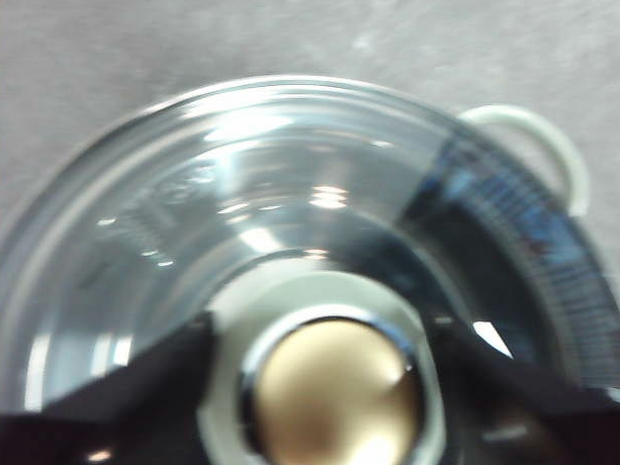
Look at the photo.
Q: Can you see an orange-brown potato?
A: No.
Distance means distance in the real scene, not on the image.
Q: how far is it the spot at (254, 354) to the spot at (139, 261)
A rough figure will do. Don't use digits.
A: Ten centimetres.
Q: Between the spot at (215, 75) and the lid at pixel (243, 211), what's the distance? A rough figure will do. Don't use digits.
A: Seventeen centimetres.
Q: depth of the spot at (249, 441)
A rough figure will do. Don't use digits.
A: Eleven centimetres.
